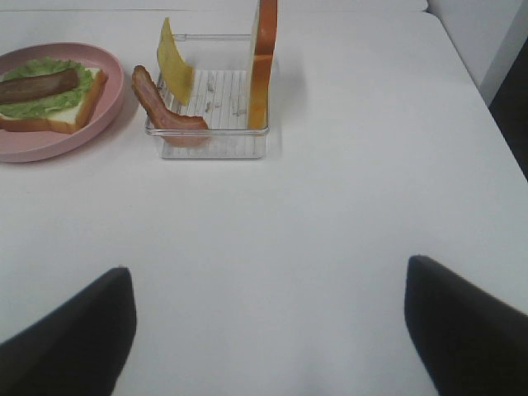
<question>Estimate how far the tray at 209,143 sits to the left or right of the gripper tips. A rough figure will do.</question>
<answer>54 mm left.</answer>
<question>Let me know the depth of the tray at 209,143. A rough figure will do.</question>
<answer>Approximately 460 mm.</answer>
<question>fingertips to the bread slice at 264,61, forward component along the approach axis only? A rough figure will do.</question>
<answer>Approximately 341 mm.</answer>
